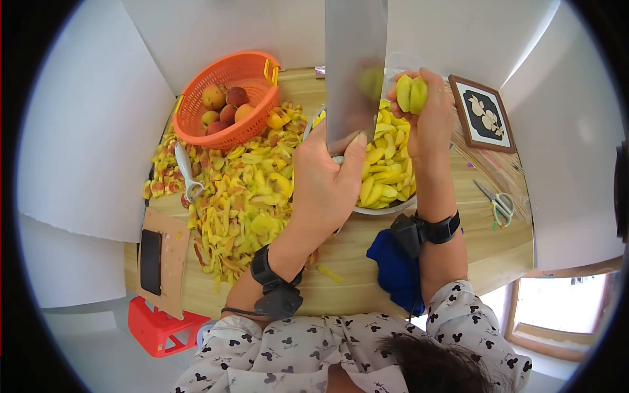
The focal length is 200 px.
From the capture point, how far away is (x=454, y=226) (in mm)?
235

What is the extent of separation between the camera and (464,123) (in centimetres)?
40.8

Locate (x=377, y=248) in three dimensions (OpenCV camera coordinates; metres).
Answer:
(0.101, 0.107, 0.361)

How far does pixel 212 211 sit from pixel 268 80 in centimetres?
27.7

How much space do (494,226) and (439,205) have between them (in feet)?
1.11

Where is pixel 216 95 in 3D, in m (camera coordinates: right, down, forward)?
(-0.263, -0.236, 0.403)

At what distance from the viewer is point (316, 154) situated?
171 mm

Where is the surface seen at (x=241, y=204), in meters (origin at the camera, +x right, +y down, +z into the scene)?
(-0.139, 0.022, 0.321)

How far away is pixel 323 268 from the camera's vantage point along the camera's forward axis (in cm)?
35.9

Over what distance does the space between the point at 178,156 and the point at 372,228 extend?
1.487 feet

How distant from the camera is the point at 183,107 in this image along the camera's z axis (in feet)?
1.26

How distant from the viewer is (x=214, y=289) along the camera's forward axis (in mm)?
344

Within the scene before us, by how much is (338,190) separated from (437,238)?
17.4cm

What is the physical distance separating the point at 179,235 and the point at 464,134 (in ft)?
2.44

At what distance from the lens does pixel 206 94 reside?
15.61 inches

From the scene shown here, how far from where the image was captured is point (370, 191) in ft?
1.06

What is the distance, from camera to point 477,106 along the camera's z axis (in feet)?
1.37
